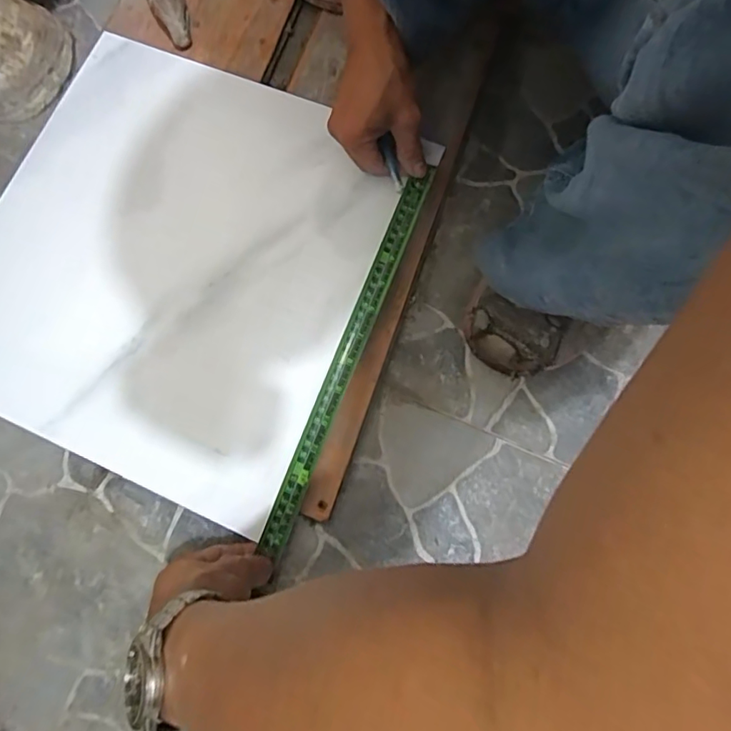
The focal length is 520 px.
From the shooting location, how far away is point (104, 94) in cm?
50.7

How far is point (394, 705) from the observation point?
0.130 meters

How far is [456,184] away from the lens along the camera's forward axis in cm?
51.1

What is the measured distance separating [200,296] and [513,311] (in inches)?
11.30

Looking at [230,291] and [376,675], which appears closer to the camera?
[376,675]

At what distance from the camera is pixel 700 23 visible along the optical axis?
0.387 ft

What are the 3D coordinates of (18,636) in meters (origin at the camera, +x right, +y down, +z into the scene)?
(-0.297, 0.223, 0.473)

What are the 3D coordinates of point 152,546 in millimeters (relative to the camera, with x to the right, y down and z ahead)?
(-190, 153, 483)

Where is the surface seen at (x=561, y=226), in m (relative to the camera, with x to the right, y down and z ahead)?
(0.129, -0.095, 0.337)

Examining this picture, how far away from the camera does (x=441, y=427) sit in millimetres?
496

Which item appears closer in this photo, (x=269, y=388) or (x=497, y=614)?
(x=497, y=614)

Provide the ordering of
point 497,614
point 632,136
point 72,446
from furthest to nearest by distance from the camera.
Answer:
point 72,446
point 632,136
point 497,614

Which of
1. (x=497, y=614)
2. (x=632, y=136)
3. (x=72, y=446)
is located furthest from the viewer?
(x=72, y=446)

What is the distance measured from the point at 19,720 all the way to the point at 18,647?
0.170 feet

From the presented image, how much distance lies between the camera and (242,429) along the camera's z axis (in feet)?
1.551

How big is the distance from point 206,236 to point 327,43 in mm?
254

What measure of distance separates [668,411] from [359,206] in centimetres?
43.6

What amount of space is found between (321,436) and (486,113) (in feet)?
1.211

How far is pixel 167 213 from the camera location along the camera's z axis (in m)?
0.497

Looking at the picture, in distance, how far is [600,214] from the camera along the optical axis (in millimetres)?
217

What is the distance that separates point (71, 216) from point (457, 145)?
0.401 metres

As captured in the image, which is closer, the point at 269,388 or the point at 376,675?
the point at 376,675

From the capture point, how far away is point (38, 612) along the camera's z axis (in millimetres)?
474
